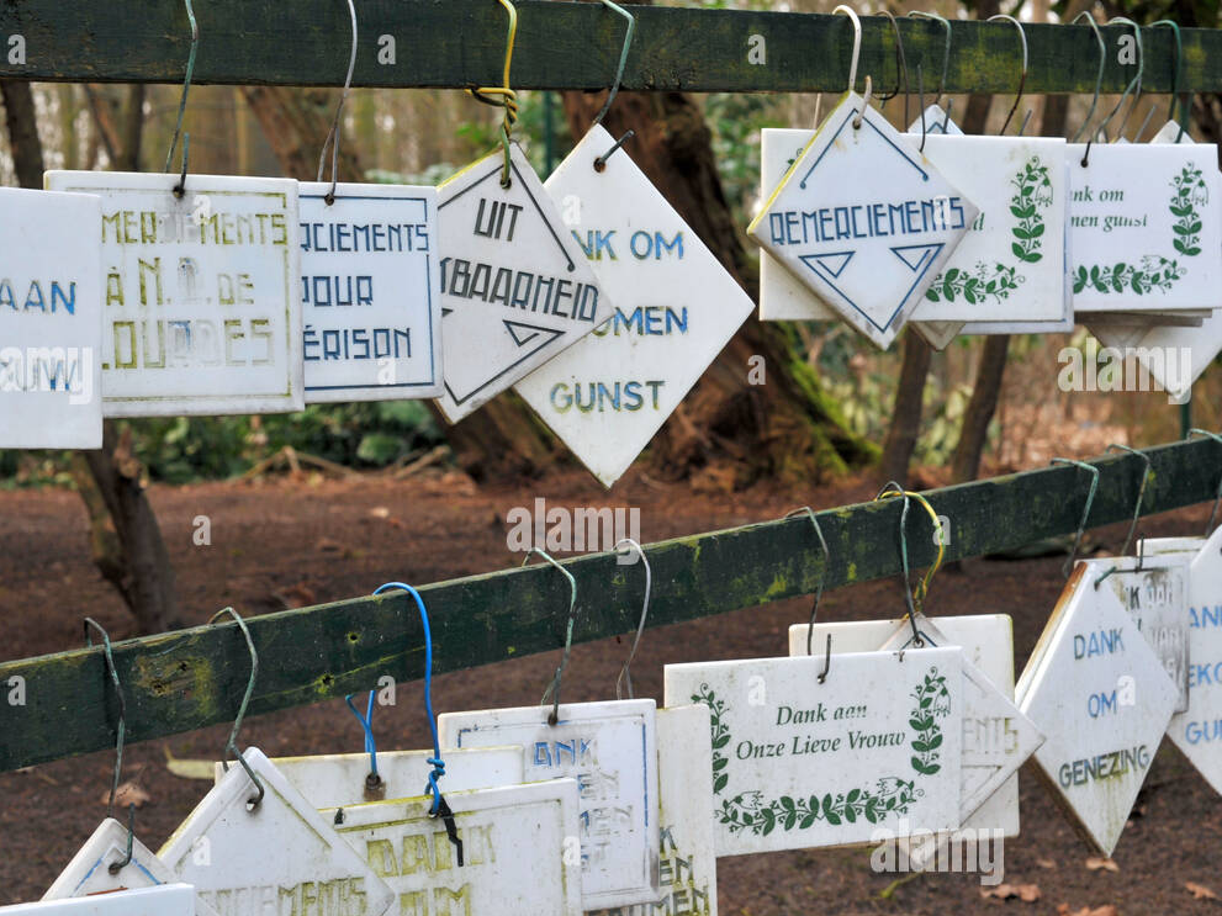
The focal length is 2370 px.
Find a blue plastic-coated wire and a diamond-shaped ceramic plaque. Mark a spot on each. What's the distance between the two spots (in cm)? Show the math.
Blue plastic-coated wire: pixel (427, 694), depth ≈ 125.3 cm
Diamond-shaped ceramic plaque: pixel (643, 316), depth ≈ 134.2 cm
Difference in the image plane ≈ 24.0 cm
Depth difference = 134.2 − 125.3 = 8.9 cm
Straight-line distance = √(difference in the image plane² + depth difference²) = √(24.0² + 8.9²) = 25.6 cm
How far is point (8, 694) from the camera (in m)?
1.183
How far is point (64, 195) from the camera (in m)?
1.153
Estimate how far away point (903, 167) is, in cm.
138.9
